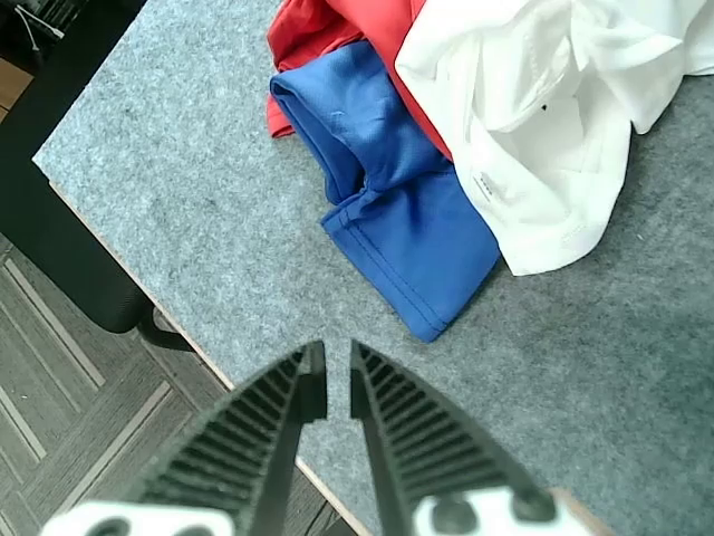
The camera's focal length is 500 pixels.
Operator: As seen in the photo, which lies farther from the camera: the point at (x=639, y=116) or the point at (x=55, y=159)?
Robot: point at (x=55, y=159)
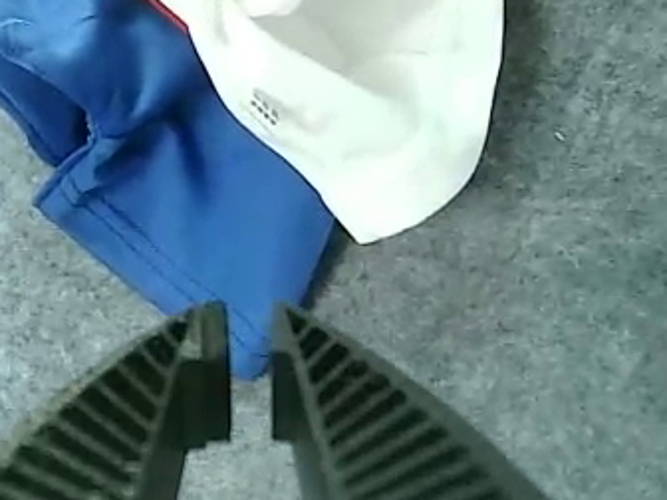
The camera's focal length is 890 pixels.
Operator: As seen in the photo, which lies farther from the camera: the point at (x=330, y=260) or the point at (x=286, y=30)?
Robot: point at (x=330, y=260)
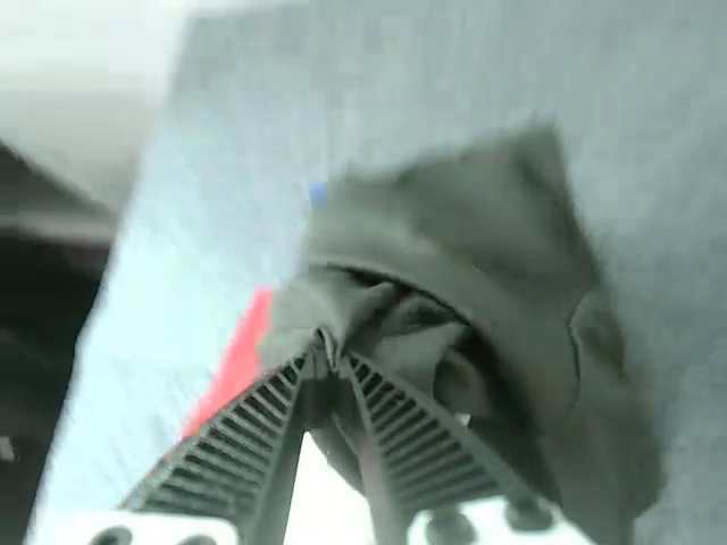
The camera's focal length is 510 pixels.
Operator: As seen in the photo, which lies farther from the camera: the point at (x=100, y=478) or the point at (x=135, y=55)?
Robot: point at (x=135, y=55)
